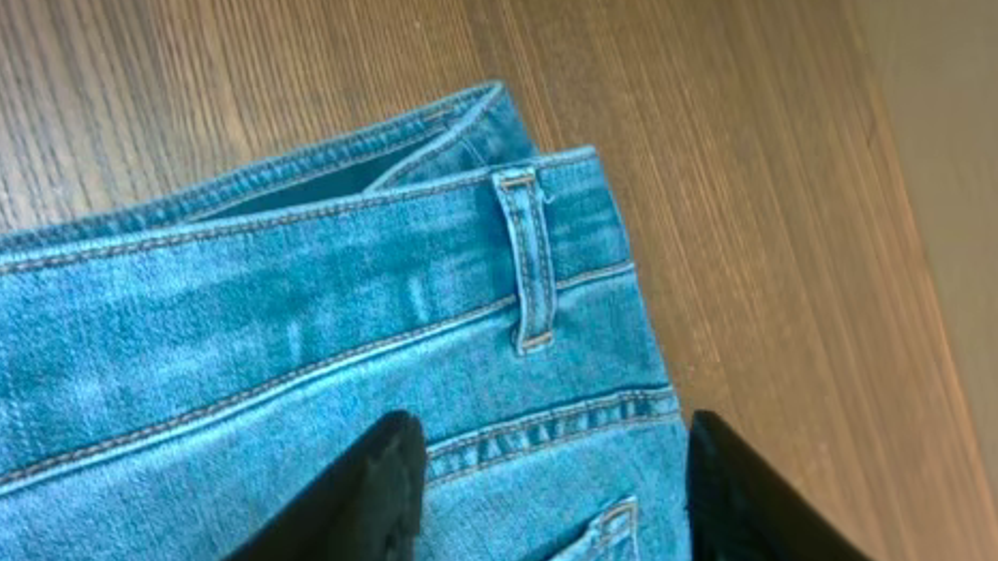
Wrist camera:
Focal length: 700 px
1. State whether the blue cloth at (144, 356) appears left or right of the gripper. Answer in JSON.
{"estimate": "left"}
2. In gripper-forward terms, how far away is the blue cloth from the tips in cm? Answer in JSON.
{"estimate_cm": 6.1}
